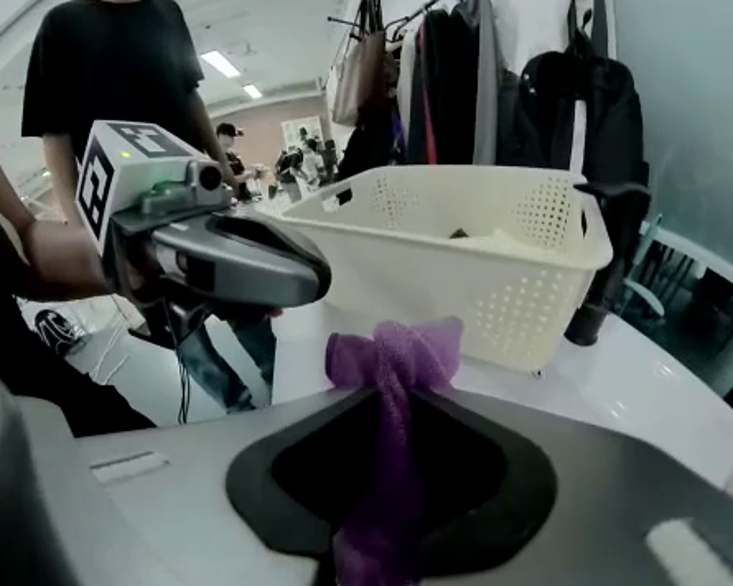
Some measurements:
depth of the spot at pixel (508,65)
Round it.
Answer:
approx. 43 cm
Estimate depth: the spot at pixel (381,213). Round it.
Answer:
approx. 48 cm
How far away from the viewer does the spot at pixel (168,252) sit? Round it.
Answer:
approx. 12 cm
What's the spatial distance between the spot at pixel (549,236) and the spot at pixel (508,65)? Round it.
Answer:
approx. 53 cm
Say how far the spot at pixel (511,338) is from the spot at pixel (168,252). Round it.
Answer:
approx. 26 cm
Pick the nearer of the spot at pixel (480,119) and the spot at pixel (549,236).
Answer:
the spot at pixel (549,236)
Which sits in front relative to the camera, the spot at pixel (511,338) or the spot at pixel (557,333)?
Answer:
the spot at pixel (557,333)
